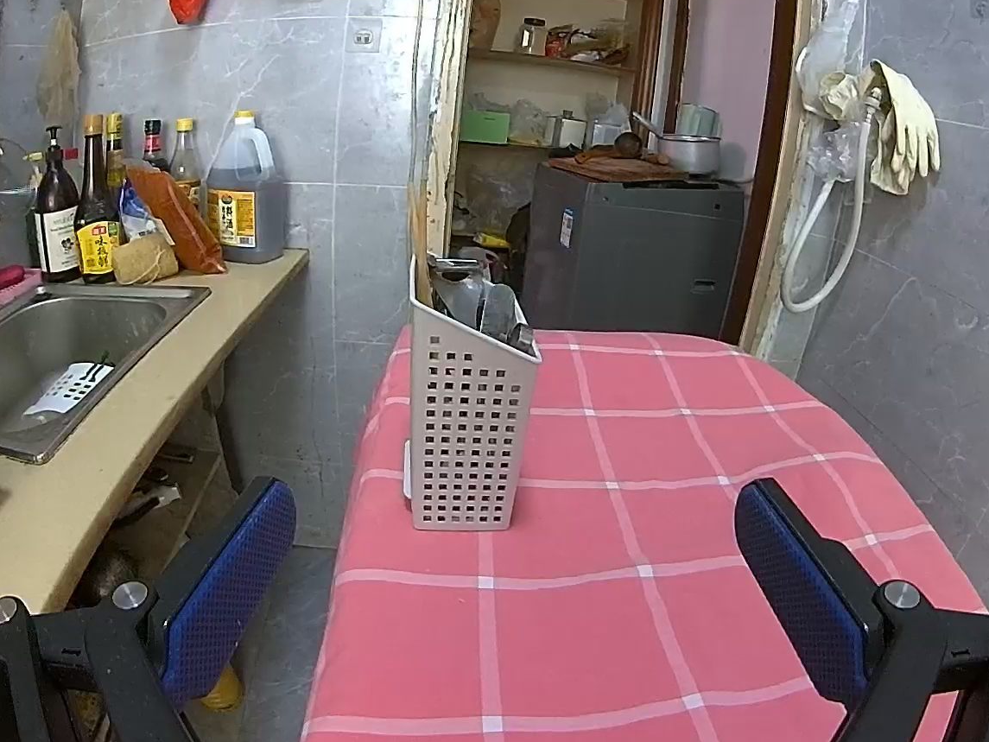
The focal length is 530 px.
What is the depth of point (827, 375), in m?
1.01
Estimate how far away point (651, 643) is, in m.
0.26
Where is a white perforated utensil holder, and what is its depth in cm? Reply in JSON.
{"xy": [469, 384], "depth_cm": 30.3}
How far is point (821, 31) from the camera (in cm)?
81.4
